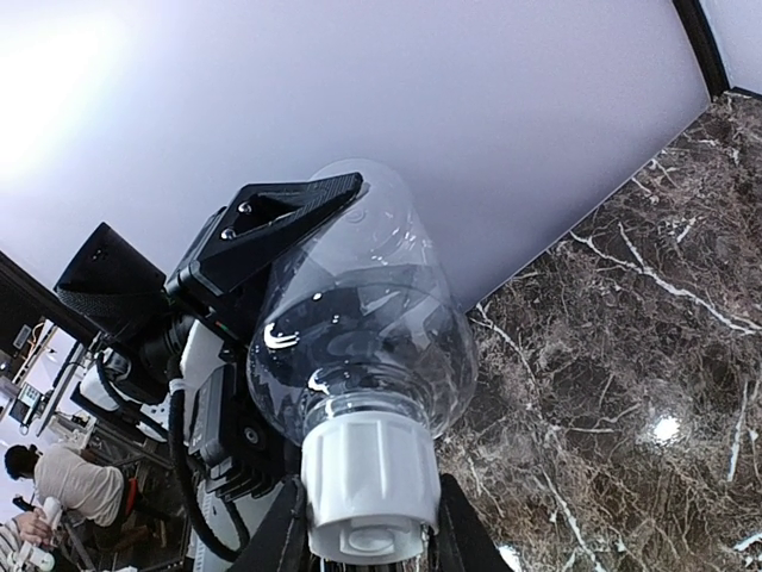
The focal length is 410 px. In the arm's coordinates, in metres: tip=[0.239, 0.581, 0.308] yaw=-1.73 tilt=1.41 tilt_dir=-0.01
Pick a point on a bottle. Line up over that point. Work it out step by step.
Bottle: at (363, 354)
Going straight down, the gripper lands at: (371, 494)
Gap right in the image ~ 0.010 m
Gap up in the image ~ 0.034 m
Image right, in the arm's axes = (cos(yaw), sin(yaw)) = (cos(-1.73), sin(-1.73)) = (-0.159, -0.987)
Image up, in the arm's axes = (-sin(yaw), cos(yaw)) = (0.987, -0.159)
Move = gap right * image right + gap up * image up = 0.010 * (-0.159, -0.987) + 0.034 * (0.987, -0.159) = (0.032, -0.015) m
Target = tip + move = (0.239, 0.581) + (0.032, -0.015) = (0.271, 0.566) m
Length of the move = sqrt(0.032**2 + (-0.015)**2) = 0.035 m
Already lined up (within 0.02 m)? 0.035 >= 0.02, so no
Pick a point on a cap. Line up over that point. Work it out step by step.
Cap: at (369, 461)
Going straight down, the gripper lands at: (371, 494)
Gap right in the image ~ 0.013 m
Gap up in the image ~ -0.002 m
Image right, in the arm's axes = (cos(yaw), sin(yaw)) = (cos(-1.73), sin(-1.73)) = (-0.159, -0.987)
Image up, in the arm's axes = (-sin(yaw), cos(yaw)) = (0.987, -0.159)
Move = gap right * image right + gap up * image up = 0.013 * (-0.159, -0.987) + (-0.002) * (0.987, -0.159) = (-0.004, -0.013) m
Target = tip + move = (0.239, 0.581) + (-0.004, -0.013) = (0.235, 0.568) m
Length of the move = sqrt((-0.004)**2 + (-0.013)**2) = 0.014 m
Already lined up (within 0.02 m)? 0.014 < 0.02, so yes
